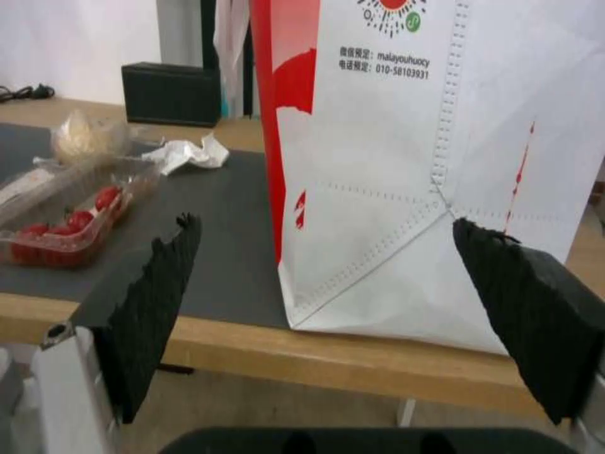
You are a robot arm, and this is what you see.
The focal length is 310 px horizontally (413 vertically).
(1) Out of the spot at (511,328) and the spot at (580,142), which one is the farther away? Reply in plain English.
Solution: Of the spot at (511,328) and the spot at (580,142), the one sitting further away is the spot at (580,142).
(2) Give the 3D distance separating the spot at (511,328) and the spot at (428,392). Reply in plain English.
Solution: The spot at (511,328) and the spot at (428,392) sit about 190 millimetres from each other.
(3) how about the spot at (485,197), is it farther than 110 millimetres from the camera
True or false?
Solution: True
